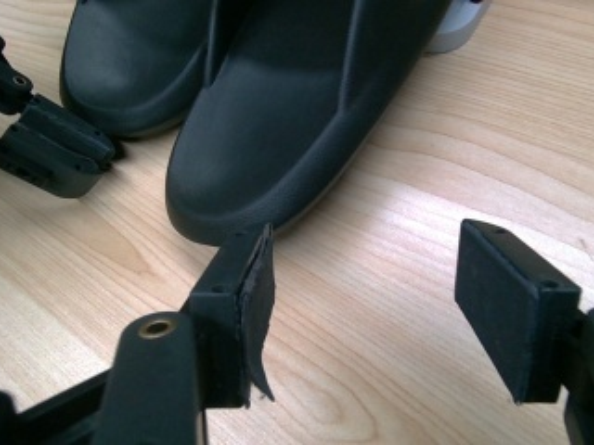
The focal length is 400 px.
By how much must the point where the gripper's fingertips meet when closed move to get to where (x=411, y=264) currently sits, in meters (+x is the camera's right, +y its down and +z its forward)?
(0.028, 0.009, 0.052)

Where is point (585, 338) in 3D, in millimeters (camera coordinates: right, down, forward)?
(49, 20, 64)

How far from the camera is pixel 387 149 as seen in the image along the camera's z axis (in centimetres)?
19.0

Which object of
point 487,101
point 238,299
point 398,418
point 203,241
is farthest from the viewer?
point 487,101

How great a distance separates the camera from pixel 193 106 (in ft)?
0.629

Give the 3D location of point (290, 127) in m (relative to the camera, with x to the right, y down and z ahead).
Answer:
(-0.002, -0.040, 0.168)

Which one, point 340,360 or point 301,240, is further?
point 301,240

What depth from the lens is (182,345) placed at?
64mm

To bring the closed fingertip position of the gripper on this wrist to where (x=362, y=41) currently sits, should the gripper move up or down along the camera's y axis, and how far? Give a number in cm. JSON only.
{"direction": "up", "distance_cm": 7.6}

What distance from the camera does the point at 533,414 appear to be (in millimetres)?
130

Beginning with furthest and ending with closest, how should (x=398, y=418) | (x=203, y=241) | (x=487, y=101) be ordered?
(x=487, y=101) → (x=203, y=241) → (x=398, y=418)

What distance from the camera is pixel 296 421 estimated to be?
0.146 m

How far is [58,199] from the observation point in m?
0.220

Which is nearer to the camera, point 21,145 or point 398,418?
point 398,418

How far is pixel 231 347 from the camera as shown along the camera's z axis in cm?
7.4

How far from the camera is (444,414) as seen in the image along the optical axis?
13.6 cm

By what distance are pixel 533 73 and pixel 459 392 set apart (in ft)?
0.520

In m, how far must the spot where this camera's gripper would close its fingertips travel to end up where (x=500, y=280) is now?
0.039

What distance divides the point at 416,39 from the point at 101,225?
0.169m

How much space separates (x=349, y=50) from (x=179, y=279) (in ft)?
0.391

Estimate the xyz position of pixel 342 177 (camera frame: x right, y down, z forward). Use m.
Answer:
(0.022, -0.021, 0.189)

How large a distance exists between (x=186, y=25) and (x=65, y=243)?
12.5 cm

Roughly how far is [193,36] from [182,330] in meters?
0.186

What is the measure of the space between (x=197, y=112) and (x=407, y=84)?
0.348 ft

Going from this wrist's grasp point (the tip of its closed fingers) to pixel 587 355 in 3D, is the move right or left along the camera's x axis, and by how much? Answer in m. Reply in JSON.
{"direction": "right", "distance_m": 0.029}

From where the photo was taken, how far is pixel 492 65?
0.200m
